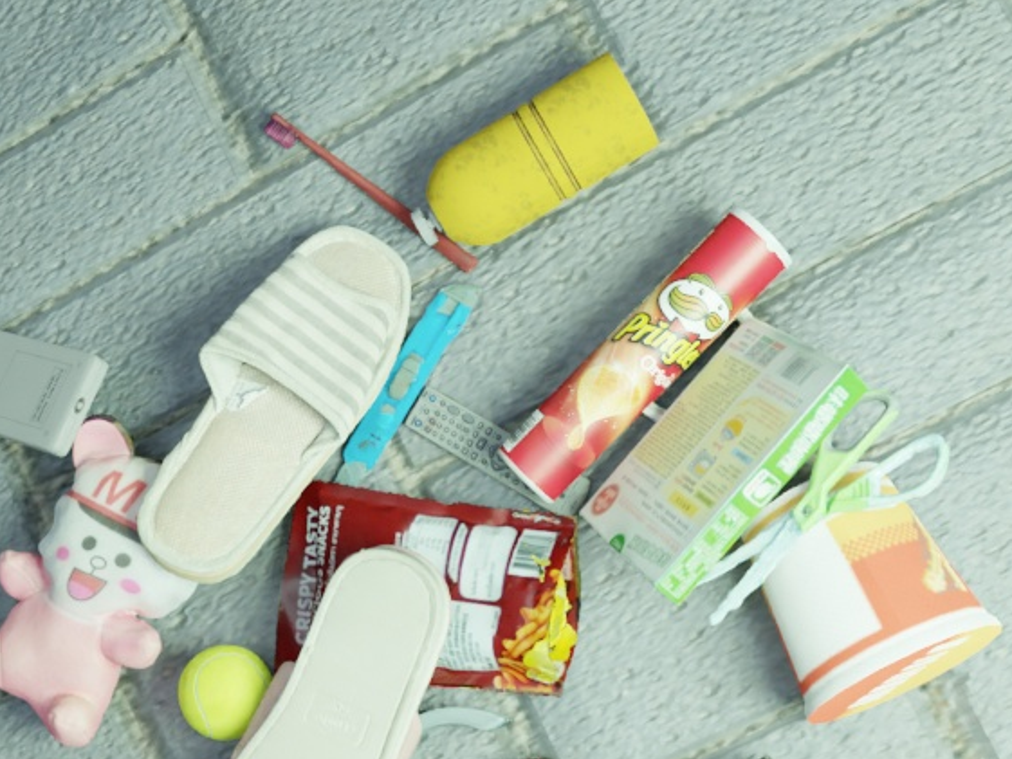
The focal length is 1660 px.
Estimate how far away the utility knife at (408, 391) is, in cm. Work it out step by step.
Edges: (465, 284), (340, 482)
Actual size parallel to the image plane ≈ 16.2 cm
Apparent size = √((465 − 340)² + (482 − 284)²) = 234 px
Distance = focal length × actual size / apparent size = 1660 × 16.2 / 234 = 114.9 cm
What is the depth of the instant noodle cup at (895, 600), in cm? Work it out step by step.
Edges: (804, 712), (1002, 626)
Actual size parallel to the image plane ≈ 13.0 cm
Apparent size = √((1002 − 804)² + (712 − 626)²) = 216 px
Distance = focal length × actual size / apparent size = 1660 × 13.0 / 216 = 99.9 cm
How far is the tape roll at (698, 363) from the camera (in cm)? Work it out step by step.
Edges: (741, 323), (647, 418)
Actual size parallel to the image plane ≈ 8.8 cm
Apparent size = √((741 − 647)² + (418 − 323)²) = 134 px
Distance = focal length × actual size / apparent size = 1660 × 8.8 / 134 = 109.0 cm
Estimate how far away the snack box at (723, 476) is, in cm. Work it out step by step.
Edges: (811, 347), (629, 561)
Actual size parallel to the image plane ≈ 17.1 cm
Apparent size = √((811 − 629)² + (561 − 347)²) = 281 px
Distance = focal length × actual size / apparent size = 1660 × 17.1 / 281 = 101.0 cm
